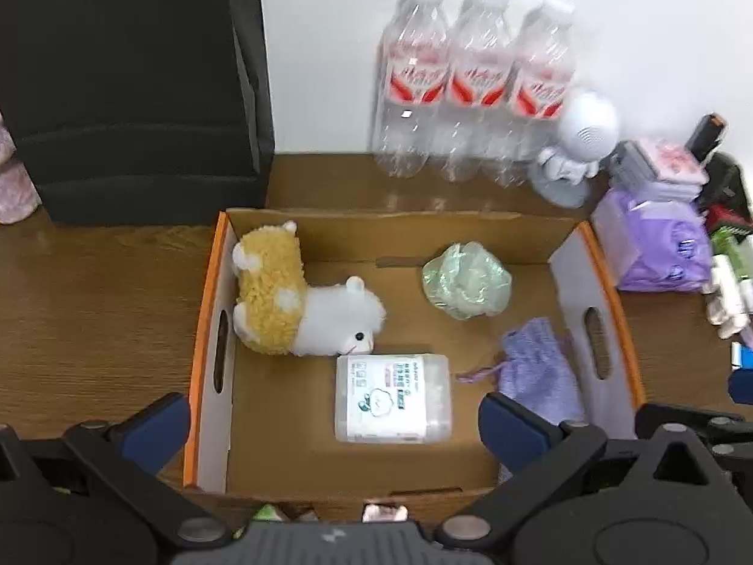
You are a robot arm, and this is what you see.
<question>Could you tell me whether the crumpled green bag near column 467, row 280 would fit into a gap 0.1m wide?
(A) Yes
(B) No</question>
<answer>(A)</answer>
<question>How far apart are the purple drawstring pouch near column 541, row 368 and the crumpled green bag near column 467, row 280 in real space, point to point?
(A) 0.09m
(B) 0.05m</question>
<answer>(A)</answer>
<question>For the log: distance between the plush alpaca near column 302, row 307 and the cardboard box near column 208, row 304?
(A) 0.07m
(B) 0.04m</question>
<answer>(A)</answer>
<question>What is the Euclidean distance between the black paper bag near column 120, row 61 and the white robot figurine near column 578, row 146?
(A) 0.45m
(B) 2.70m
(C) 0.82m
(D) 1.49m</question>
<answer>(A)</answer>
